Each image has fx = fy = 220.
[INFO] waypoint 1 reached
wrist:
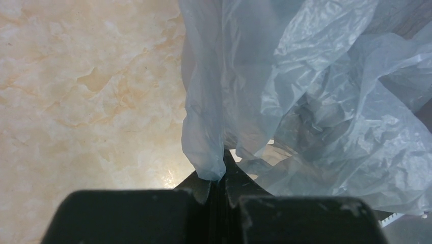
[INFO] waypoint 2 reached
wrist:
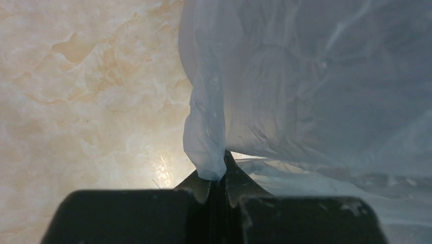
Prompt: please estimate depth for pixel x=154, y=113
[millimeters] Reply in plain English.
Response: Close to 278 mm.

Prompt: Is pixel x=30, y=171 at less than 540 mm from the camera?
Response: yes

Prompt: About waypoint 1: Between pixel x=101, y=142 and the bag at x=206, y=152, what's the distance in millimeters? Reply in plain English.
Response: About 247 mm.

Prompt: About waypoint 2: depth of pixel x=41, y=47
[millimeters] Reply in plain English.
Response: It's roughly 234 mm from the lens.

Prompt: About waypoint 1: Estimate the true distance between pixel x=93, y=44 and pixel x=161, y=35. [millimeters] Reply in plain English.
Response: About 92 mm apart.

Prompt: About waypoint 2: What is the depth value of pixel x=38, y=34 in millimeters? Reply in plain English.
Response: Its depth is about 232 mm.

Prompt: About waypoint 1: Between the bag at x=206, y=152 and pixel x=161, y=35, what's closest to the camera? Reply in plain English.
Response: The bag at x=206, y=152.

